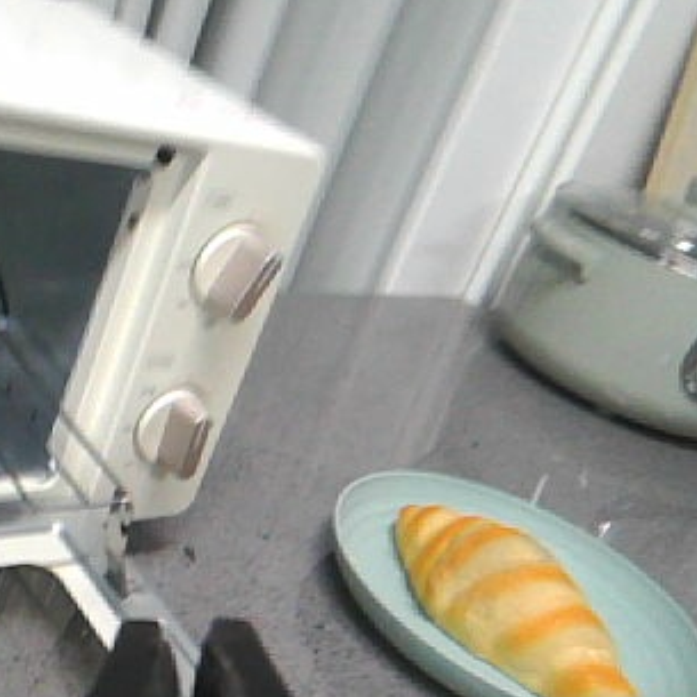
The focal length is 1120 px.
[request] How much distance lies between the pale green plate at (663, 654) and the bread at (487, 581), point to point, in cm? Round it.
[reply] Approx. 12 cm
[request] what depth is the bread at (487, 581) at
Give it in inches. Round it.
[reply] Approx. 22 in
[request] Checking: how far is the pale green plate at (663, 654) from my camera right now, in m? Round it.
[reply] Approx. 0.60 m
